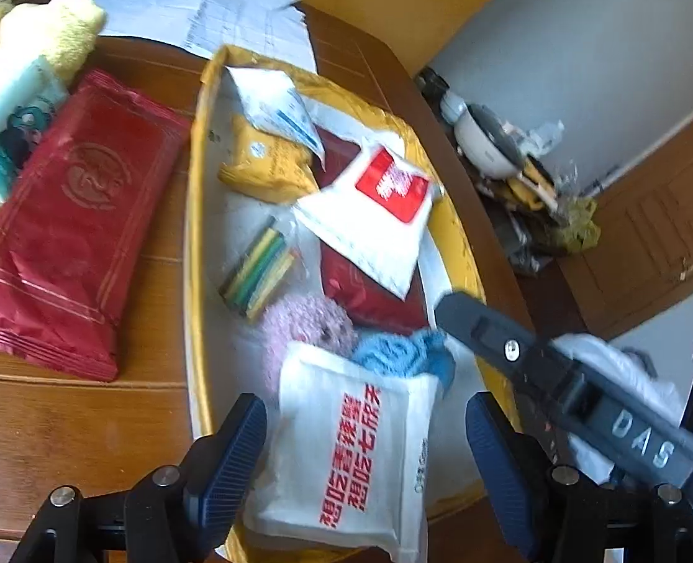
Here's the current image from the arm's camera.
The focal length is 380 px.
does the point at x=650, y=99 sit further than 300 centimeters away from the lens No
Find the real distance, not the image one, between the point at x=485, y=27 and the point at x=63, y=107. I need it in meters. 1.513
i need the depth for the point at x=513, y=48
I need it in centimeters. 126.8
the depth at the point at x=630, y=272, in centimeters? 208.3
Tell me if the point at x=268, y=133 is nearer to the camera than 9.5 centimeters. No
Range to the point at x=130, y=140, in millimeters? 172
